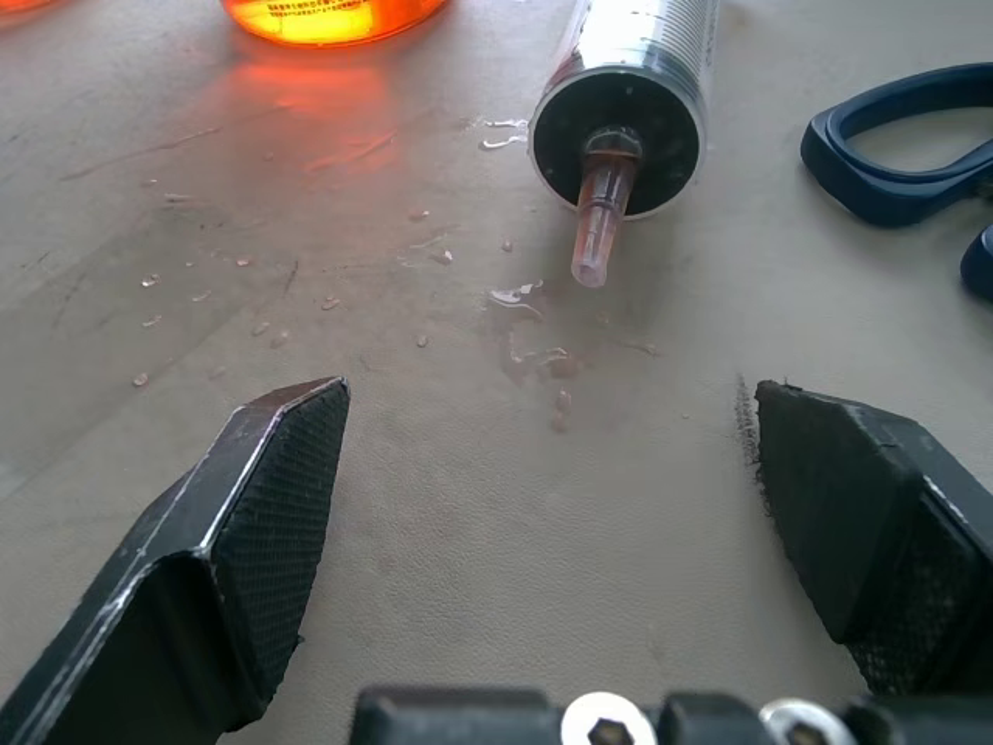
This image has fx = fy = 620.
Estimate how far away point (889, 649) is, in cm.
6.8
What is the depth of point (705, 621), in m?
0.09
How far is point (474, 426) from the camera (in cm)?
11.1
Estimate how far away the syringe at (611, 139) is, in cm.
11.8
